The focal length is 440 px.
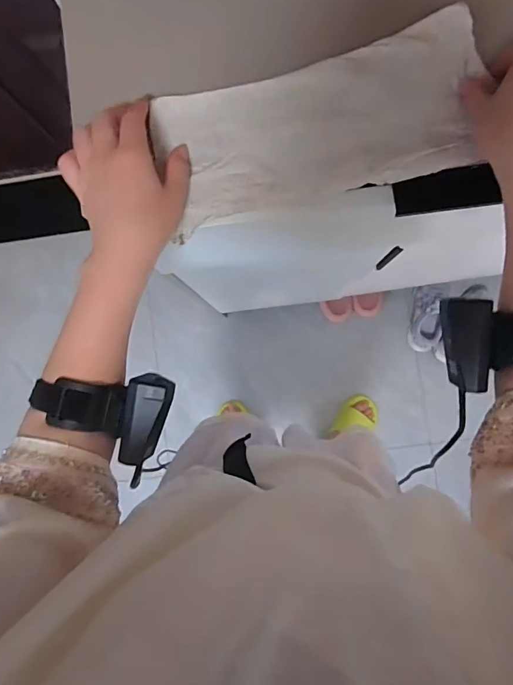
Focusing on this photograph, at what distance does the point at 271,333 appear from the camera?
56.24 inches

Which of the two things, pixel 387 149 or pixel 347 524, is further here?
pixel 387 149

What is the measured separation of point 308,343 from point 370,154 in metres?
1.067

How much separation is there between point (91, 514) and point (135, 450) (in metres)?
0.054

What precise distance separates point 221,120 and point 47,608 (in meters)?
0.379

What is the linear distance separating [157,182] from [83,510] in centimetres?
25.3

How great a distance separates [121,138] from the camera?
349 millimetres

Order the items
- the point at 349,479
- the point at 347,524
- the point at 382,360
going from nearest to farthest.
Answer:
the point at 347,524 → the point at 349,479 → the point at 382,360

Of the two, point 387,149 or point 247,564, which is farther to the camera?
point 387,149

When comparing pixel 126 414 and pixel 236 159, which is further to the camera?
pixel 236 159

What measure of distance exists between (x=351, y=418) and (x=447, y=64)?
3.407 ft

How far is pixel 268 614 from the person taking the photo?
0.788 ft

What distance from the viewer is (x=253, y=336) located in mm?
1419

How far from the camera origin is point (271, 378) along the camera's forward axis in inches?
57.20

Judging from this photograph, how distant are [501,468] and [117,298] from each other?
30.8 cm

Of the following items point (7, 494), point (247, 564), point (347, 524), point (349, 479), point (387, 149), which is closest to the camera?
point (247, 564)

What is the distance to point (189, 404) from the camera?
1.384 meters

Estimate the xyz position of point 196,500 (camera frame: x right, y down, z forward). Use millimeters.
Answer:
(-47, 122, 349)

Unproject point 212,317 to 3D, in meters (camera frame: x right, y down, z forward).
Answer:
(-0.137, -0.078, 1.370)

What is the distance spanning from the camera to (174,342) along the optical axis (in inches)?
52.74

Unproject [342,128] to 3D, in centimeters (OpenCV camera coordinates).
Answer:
(7.6, -18.7, 38.4)

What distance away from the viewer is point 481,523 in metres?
0.326

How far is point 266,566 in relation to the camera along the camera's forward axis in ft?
0.914
